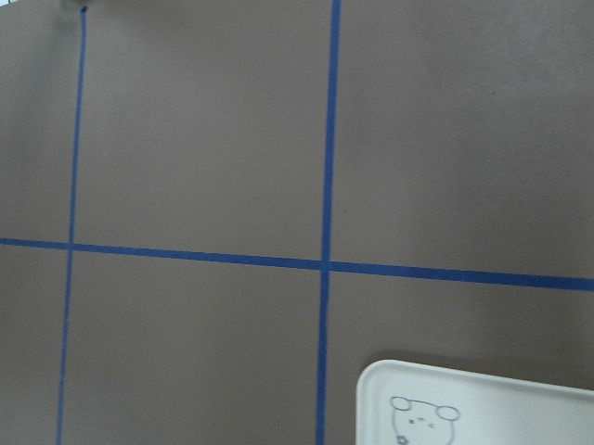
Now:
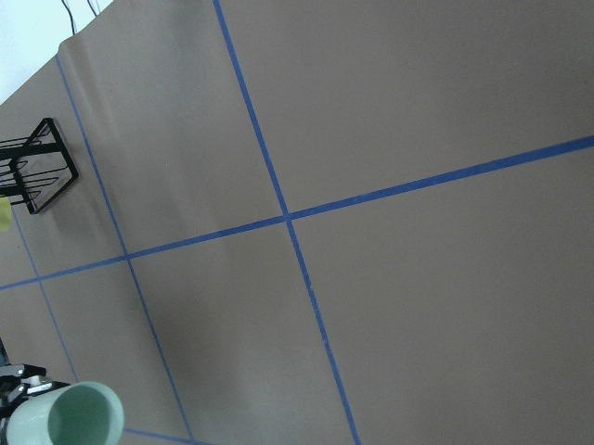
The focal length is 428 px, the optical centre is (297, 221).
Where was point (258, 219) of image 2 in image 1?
[48, 240]
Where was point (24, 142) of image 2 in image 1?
out of view
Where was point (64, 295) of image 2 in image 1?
out of view
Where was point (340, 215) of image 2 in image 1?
[108, 259]
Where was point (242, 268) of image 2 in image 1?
[19, 281]
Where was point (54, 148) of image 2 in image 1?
out of view
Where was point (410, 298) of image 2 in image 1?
[133, 354]
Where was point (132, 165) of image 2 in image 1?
out of view
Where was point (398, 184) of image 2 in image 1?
[156, 248]
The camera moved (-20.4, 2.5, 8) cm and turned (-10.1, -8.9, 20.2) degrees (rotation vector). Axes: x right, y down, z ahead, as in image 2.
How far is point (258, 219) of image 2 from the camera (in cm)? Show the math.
Same point in image 1: (48, 240)
Lens distortion: small
Without the rotation = (48, 240) rotated by (10.1, 8.9, -20.2) degrees = (138, 234)
Disparity in x = 138 − 258 = -120 px
Pixels from centre = 138 − 297 = -159 px
Depth = (focal length × move right − pixels from centre × move ahead) ÷ disparity = (428 × (-20.4) − (-159) × 8) ÷ (-120) = (-8731.2 − (-1272)) ÷ (-120) = -7459.2 ÷ (-120) = 62.2 cm
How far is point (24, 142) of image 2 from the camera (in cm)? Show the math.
Same point in image 1: out of view, so can't triangulate
Depth ≈ 92.4 cm
